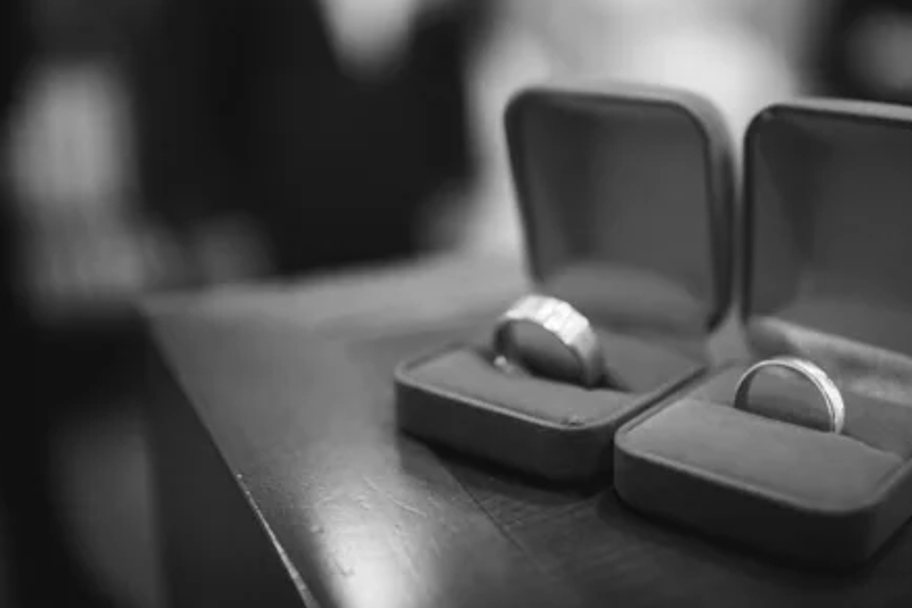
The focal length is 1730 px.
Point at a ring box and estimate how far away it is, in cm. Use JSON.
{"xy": [848, 313], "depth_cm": 32.7}
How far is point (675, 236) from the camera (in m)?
0.343
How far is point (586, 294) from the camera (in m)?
0.357
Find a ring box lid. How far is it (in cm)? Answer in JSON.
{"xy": [873, 242], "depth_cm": 32.2}
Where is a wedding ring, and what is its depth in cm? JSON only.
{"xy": [806, 373], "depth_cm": 30.3}
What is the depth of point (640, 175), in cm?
34.6
